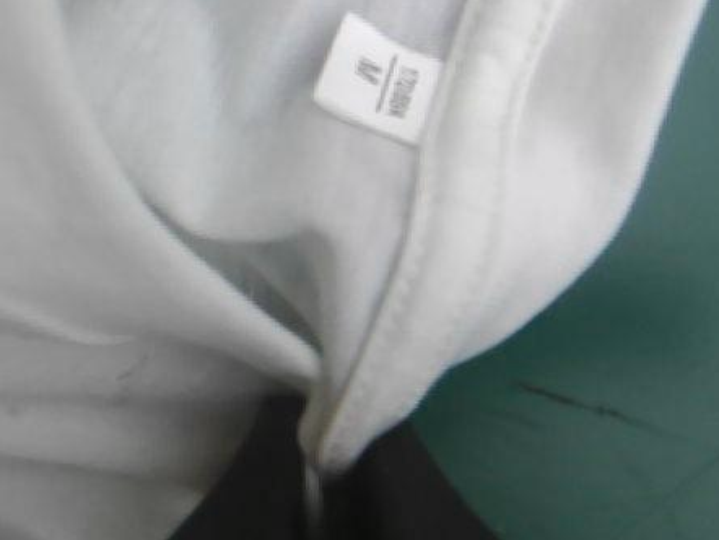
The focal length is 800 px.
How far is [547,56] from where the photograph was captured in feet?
0.308

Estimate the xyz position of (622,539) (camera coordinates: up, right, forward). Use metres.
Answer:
(-0.037, 0.036, 0.115)

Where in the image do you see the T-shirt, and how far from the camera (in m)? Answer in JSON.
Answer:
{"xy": [49, 217], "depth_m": 0.088}

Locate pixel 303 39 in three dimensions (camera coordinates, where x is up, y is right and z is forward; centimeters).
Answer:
(2.6, -0.6, 8.9)

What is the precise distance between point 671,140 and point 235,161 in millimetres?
52

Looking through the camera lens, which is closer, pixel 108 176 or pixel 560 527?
pixel 108 176

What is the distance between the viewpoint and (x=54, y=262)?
9.0 centimetres

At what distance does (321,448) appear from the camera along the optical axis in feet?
0.332

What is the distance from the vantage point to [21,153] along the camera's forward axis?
3.37 inches

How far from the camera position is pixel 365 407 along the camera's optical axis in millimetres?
99

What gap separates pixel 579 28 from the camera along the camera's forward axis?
0.307 ft

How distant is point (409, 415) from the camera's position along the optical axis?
0.109m

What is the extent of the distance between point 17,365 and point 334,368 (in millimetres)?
41

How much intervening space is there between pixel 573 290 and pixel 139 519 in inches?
2.61

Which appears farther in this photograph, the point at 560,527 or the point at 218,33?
the point at 560,527

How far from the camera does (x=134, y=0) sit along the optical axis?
86mm

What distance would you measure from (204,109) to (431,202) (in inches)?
1.10

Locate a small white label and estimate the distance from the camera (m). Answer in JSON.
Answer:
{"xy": [381, 90], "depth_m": 0.090}
